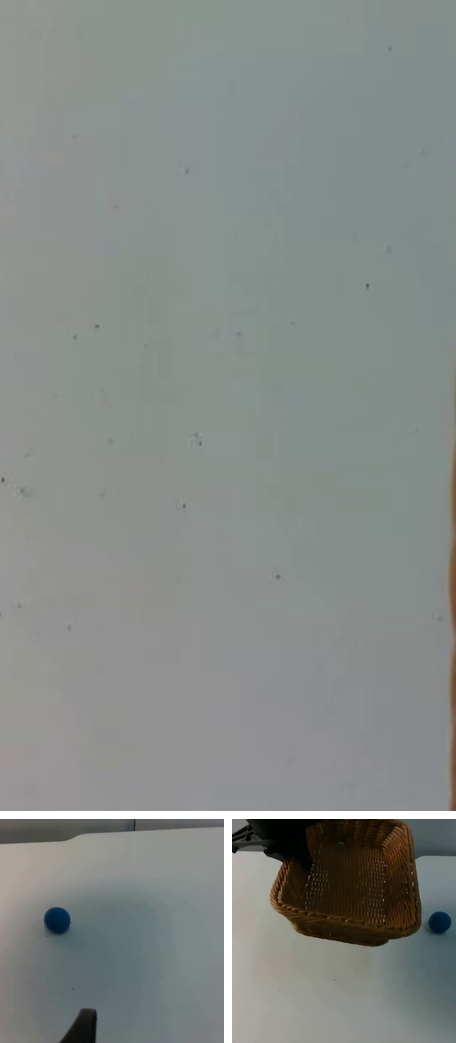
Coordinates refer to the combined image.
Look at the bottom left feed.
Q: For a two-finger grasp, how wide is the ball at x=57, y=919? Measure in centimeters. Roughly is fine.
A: The ball at x=57, y=919: about 4 cm.
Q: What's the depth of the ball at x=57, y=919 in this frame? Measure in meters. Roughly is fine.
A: Close to 0.49 m.
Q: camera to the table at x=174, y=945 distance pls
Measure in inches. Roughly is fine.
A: About 19 in.
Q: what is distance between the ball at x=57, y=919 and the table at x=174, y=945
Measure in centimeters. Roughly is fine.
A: I get 19 cm.
